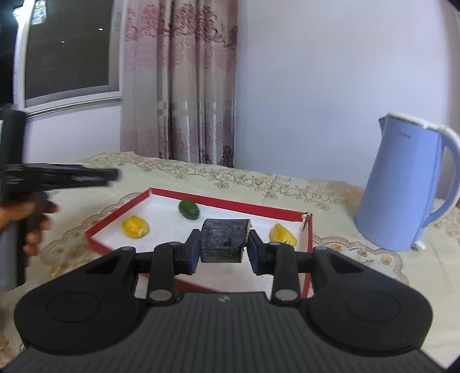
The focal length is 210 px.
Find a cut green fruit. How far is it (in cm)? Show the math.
Pixel: (187, 207)
Endpoints: (180, 201), (197, 218)
Span in the image = sqrt((197 - 180)^2 + (218 - 201)^2) = 24 px
True span ≈ 4.4 cm
Depth = focal length * true span / span in the image = 210 * 4.4 / 24 = 38.5 cm
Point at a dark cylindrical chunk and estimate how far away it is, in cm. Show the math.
Pixel: (224, 237)
Endpoints: (225, 219), (225, 262)
Span in the image = 262 - 219 = 43 px
True span ≈ 2.8 cm
Depth = focal length * true span / span in the image = 210 * 2.8 / 43 = 13.7 cm
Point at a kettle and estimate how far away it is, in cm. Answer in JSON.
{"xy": [393, 214], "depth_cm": 27.8}
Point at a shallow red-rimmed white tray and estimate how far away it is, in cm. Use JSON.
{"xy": [155, 205], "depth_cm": 42.9}
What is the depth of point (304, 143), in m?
1.067
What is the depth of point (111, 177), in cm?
23.2
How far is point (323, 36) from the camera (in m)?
0.798
